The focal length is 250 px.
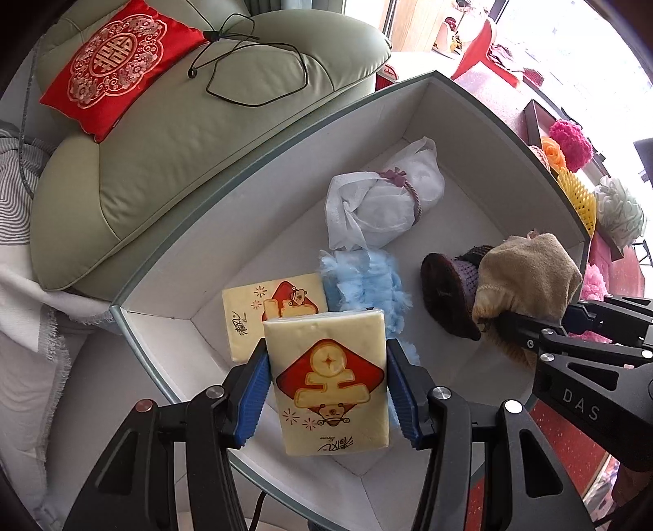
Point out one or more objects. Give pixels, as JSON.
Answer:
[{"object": "flat yellow tissue pack", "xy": [271, 315]}]

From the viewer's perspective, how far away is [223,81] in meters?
0.34

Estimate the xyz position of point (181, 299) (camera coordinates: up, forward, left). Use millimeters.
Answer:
(-14, 148, 99)

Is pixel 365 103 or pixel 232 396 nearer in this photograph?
pixel 232 396

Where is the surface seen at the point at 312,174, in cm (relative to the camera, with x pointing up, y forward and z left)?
(7.0, 15.8, 1.1)

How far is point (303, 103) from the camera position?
16.14 inches

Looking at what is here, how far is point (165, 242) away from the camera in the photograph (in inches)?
3.94

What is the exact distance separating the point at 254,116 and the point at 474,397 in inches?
19.76

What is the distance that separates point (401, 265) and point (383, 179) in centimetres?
7.5

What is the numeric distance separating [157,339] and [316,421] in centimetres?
9.5

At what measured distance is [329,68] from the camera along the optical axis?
38.2 centimetres

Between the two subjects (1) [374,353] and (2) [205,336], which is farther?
(2) [205,336]

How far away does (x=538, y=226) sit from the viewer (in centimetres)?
17.4

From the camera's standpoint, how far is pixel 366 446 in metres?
0.10

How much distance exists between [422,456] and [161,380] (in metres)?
0.17

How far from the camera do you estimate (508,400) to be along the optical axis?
0.210 ft

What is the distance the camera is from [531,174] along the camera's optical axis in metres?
0.15

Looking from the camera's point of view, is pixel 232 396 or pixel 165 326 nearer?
pixel 232 396
